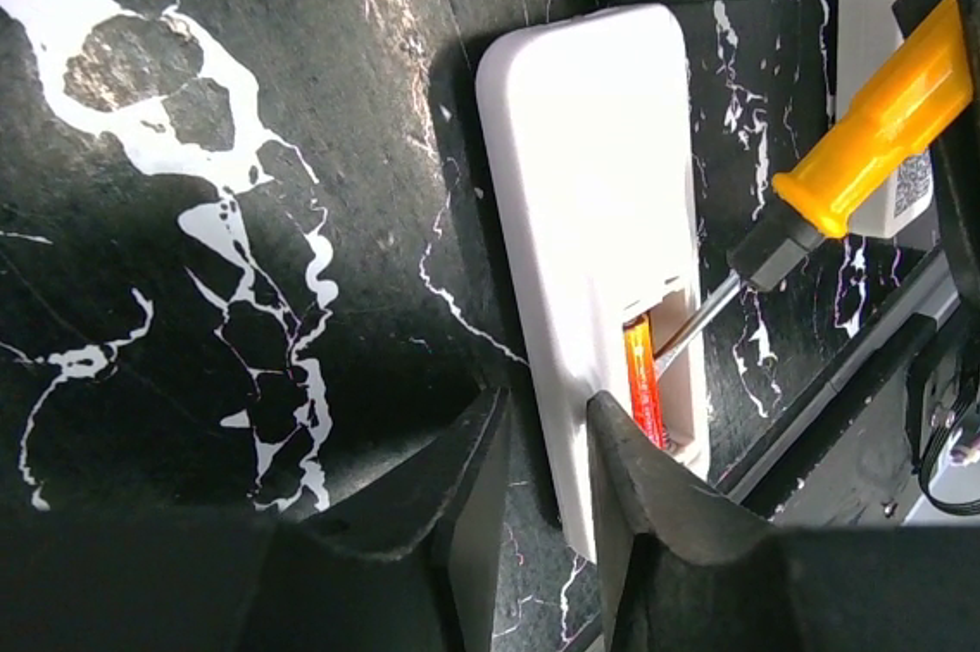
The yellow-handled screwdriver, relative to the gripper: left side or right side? right
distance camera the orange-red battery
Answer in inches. 6.2
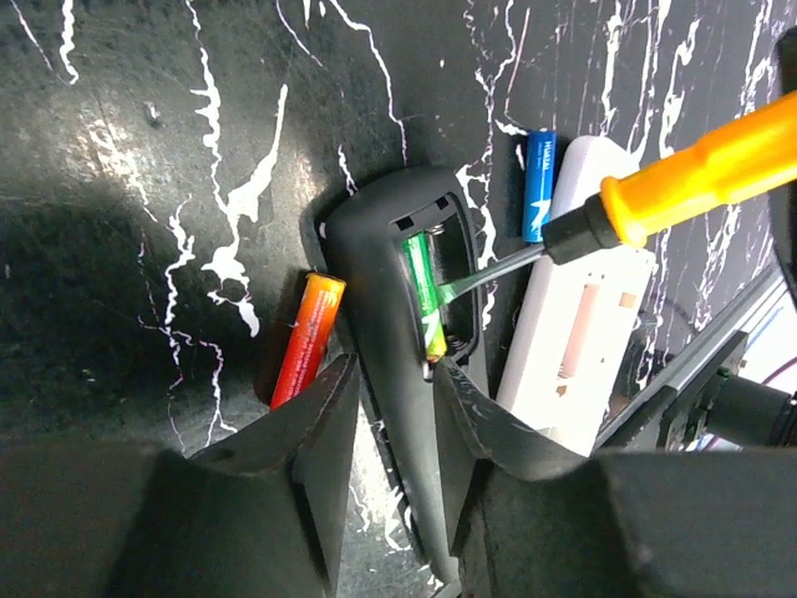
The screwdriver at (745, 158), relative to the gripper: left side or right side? right
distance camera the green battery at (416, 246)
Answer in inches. 5.4
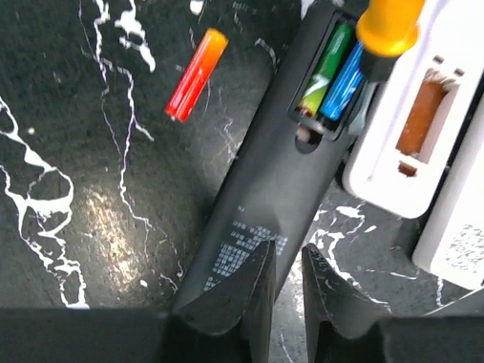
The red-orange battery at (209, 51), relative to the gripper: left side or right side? left
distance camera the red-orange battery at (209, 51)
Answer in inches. 6.5
